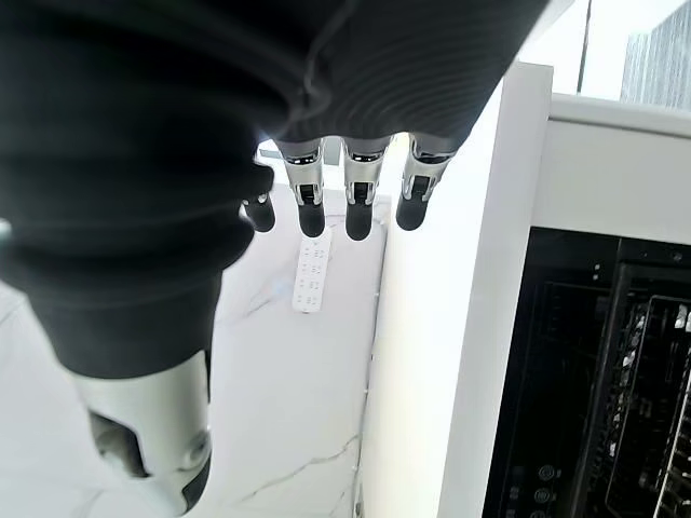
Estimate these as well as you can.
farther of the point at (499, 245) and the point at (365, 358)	the point at (365, 358)
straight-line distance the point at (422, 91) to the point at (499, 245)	10.2 inches
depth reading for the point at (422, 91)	2.8 inches
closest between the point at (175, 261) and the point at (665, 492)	the point at (175, 261)
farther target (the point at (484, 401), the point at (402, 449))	the point at (402, 449)
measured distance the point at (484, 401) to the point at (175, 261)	12.2 inches
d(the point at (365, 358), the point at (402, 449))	15.9 inches
